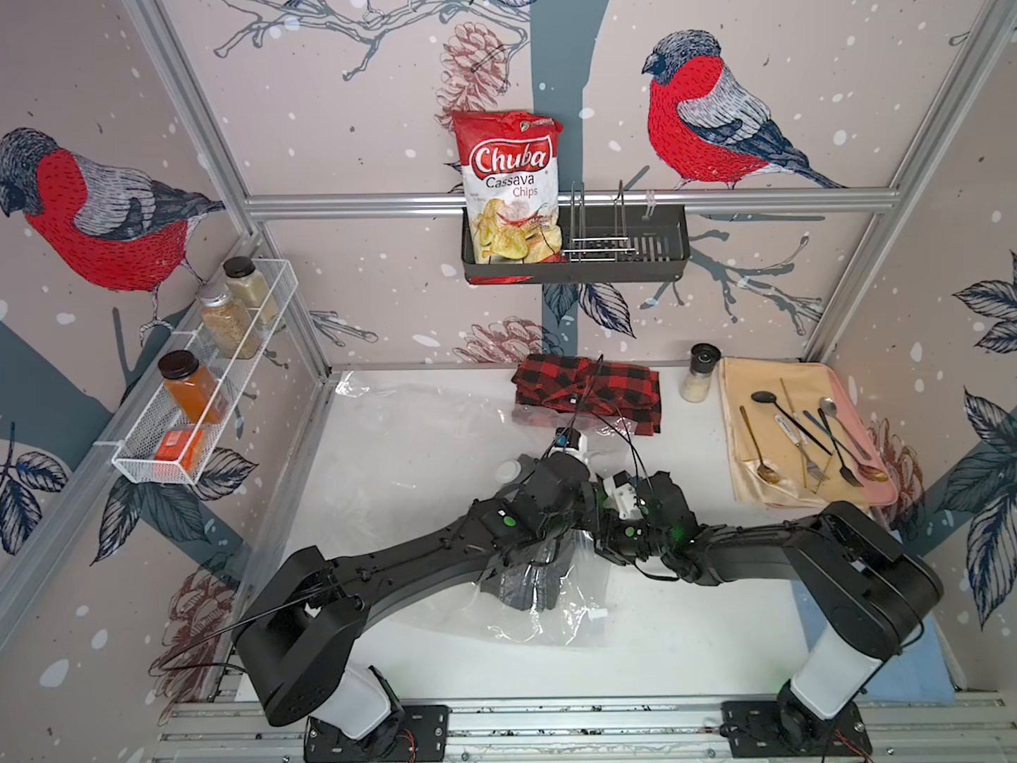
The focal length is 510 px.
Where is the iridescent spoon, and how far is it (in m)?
(868, 471), 1.019 m
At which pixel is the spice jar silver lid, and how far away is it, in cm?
(231, 325), 76.9 cm
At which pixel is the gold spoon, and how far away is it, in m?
(766, 473), 1.018 m
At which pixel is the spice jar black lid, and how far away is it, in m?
(245, 283), 0.815 m
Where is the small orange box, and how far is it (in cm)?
(178, 444), 68.7 cm
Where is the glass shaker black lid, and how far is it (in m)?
(698, 383), 1.139 m
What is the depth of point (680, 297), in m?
1.179
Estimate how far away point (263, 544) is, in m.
0.999
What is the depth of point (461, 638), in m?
0.842
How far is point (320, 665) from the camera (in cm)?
41.9
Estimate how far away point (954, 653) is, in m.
0.861
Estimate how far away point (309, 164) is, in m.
0.925
